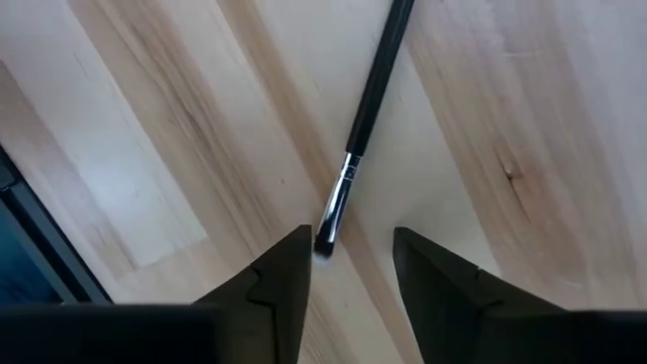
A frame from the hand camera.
Question: Is the brush located at (361, 131) less than 5 cm from where the fingers end?
Answer: yes

